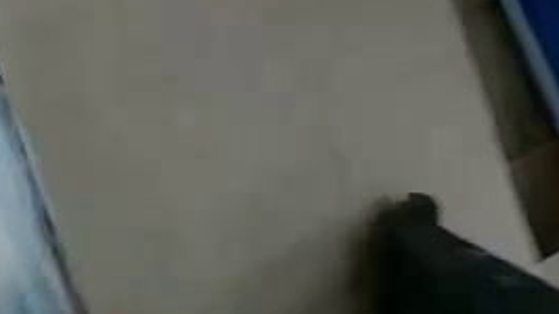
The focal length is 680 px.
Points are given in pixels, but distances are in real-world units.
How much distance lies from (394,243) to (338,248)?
0.042ft

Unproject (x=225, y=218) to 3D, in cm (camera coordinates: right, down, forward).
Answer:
(-0.7, 0.8, 9.0)

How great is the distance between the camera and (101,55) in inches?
3.16

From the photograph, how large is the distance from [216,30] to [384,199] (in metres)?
0.04

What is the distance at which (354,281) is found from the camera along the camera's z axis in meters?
0.11

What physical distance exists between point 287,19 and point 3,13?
0.05m

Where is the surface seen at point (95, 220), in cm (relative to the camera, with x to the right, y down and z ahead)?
(-2.1, 0.7, 7.6)

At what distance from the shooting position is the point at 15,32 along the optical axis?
7.2cm

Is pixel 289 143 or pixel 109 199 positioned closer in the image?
pixel 109 199

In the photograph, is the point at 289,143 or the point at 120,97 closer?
the point at 120,97

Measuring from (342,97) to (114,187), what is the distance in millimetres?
47

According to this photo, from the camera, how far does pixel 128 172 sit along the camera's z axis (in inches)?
3.15

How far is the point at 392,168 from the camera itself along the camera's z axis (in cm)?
11.8

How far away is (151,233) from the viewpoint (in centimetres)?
8.1

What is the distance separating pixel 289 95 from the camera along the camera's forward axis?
10.3cm

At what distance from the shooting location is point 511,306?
2.90 inches

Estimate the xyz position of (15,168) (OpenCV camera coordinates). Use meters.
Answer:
(-0.028, 0.001, 0.070)

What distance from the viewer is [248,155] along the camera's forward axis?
0.10m

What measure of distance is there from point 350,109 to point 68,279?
0.06m
